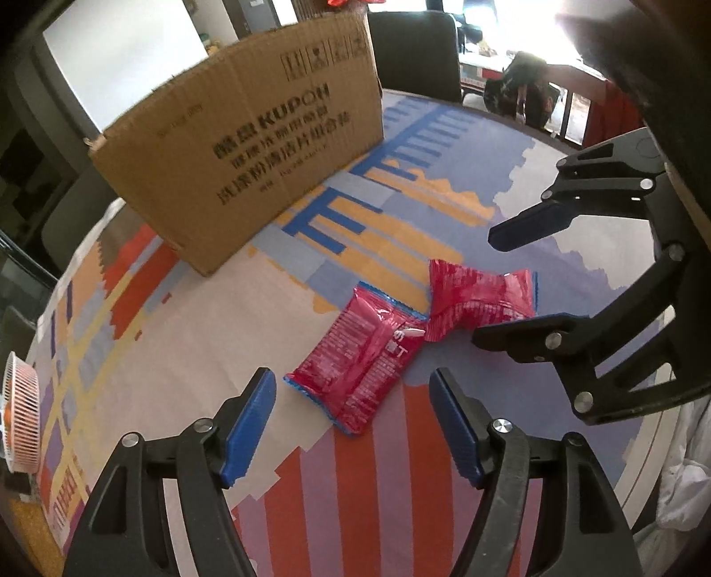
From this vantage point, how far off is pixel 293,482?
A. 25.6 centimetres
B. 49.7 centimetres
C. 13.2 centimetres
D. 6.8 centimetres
C
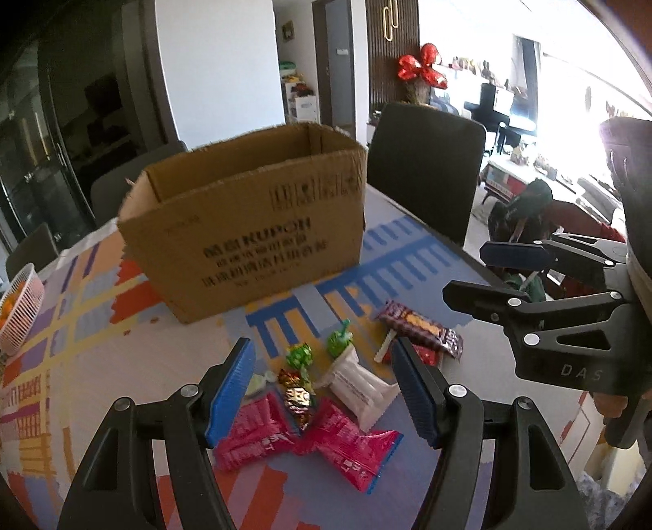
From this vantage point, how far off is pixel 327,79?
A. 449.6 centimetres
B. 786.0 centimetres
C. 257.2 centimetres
C
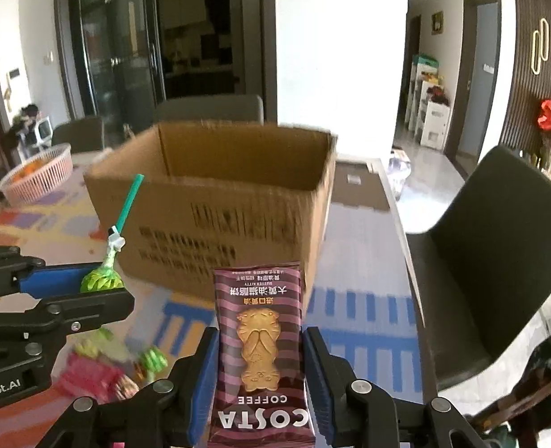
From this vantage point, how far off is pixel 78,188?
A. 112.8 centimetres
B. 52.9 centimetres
B
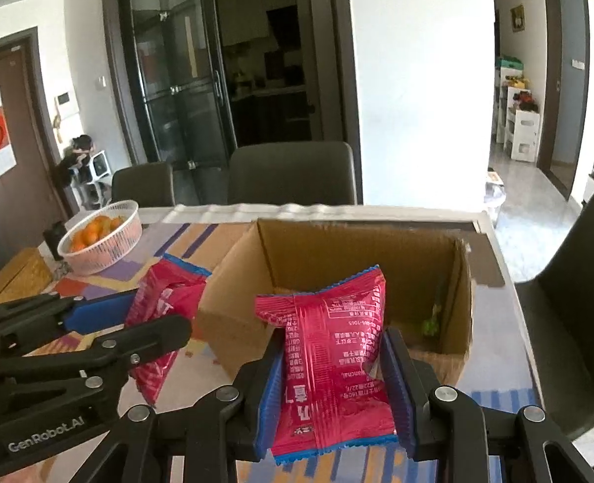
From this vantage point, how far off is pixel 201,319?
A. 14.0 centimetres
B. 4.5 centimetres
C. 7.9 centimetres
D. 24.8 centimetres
D
